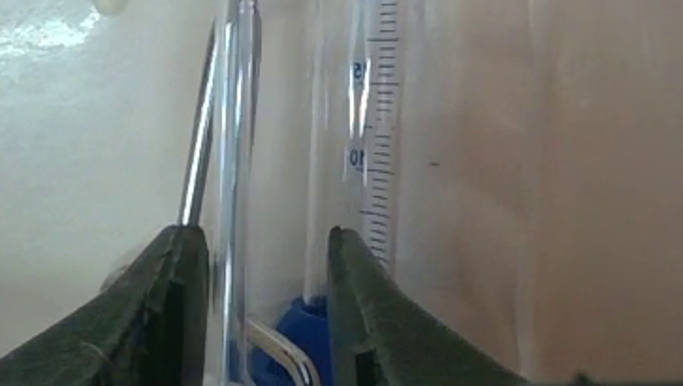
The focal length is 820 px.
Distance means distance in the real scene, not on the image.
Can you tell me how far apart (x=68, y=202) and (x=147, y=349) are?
0.380 ft

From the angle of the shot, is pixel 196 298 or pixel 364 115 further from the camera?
pixel 364 115

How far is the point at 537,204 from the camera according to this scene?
7.97 inches

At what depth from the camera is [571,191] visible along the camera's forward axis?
0.667 feet

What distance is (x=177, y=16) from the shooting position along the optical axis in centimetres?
19.0

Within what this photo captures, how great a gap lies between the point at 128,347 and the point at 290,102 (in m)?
0.11

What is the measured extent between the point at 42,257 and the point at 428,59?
0.11 meters

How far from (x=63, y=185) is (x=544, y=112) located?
4.65 inches

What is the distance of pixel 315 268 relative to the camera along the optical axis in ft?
0.66

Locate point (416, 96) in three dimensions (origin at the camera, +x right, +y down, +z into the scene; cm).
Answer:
(1.8, -2.3, 19.5)

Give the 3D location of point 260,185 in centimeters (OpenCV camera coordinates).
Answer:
(-2.0, -0.2, 19.8)

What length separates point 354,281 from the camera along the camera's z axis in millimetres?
113

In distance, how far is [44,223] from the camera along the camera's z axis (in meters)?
0.20

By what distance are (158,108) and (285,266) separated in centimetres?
4.9

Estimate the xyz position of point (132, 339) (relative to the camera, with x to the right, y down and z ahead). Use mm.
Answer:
(-24, 16, 92)

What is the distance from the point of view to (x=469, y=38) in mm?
193

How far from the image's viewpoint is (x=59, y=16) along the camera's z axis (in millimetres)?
188

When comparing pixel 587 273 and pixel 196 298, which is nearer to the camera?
pixel 196 298

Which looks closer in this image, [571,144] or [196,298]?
[196,298]

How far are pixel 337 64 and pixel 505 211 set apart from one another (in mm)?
54

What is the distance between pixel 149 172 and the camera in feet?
0.65
